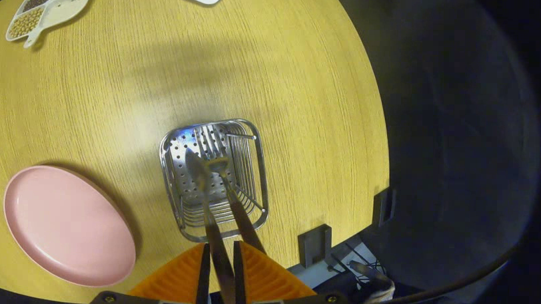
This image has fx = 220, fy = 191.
[INFO] distance camera to the point at x=309, y=52: 30.5 centimetres
[INFO] distance camera to the point at x=221, y=92: 25.1 centimetres
[INFO] distance camera to the point at x=222, y=147: 24.6 centimetres
[INFO] distance camera to the point at x=198, y=1: 22.1 centimetres
